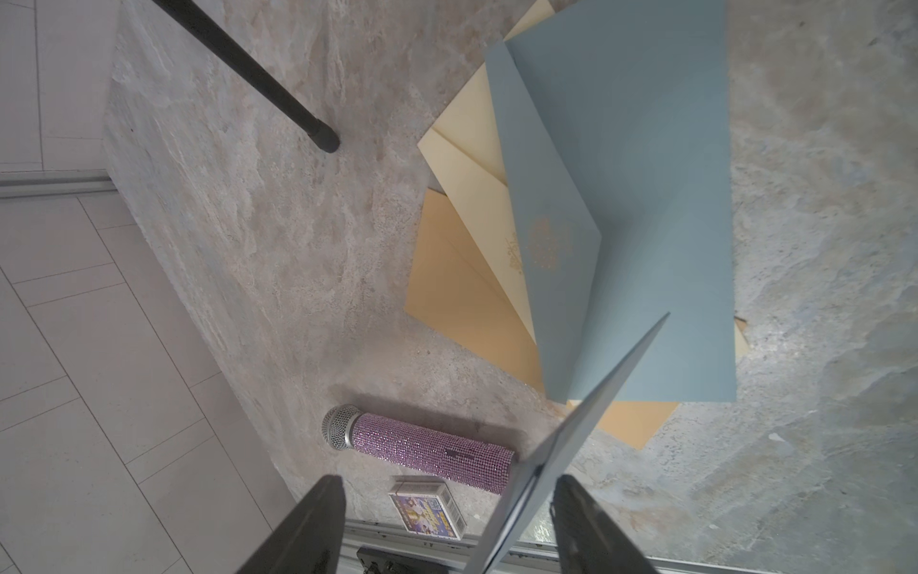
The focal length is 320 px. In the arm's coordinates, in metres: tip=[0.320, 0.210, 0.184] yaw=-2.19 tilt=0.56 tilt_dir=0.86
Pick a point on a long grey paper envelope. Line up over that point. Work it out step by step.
Long grey paper envelope: at (559, 237)
Going straight down, the gripper lands at: (573, 293)
Gap right in the image: about -0.014 m
Gap up in the image: about 0.035 m
Image right, in the arm's axes = (cos(yaw), sin(yaw)) = (cos(-2.19), sin(-2.19)) = (-0.580, -0.814)
Image up, in the arm's axes = (-sin(yaw), cos(yaw)) = (0.814, -0.580)
Move = gap right * image right + gap up * image up = -0.014 * (-0.580, -0.814) + 0.035 * (0.814, -0.580) = (0.037, -0.009) m
Goal = tip + move = (0.320, 0.210) + (0.037, -0.009) = (0.357, 0.201) m
Distance to move = sqrt(0.037^2 + (-0.009)^2) = 0.038 m
Lined up before the move (within 0.02 m)? 0.038 >= 0.02, so no
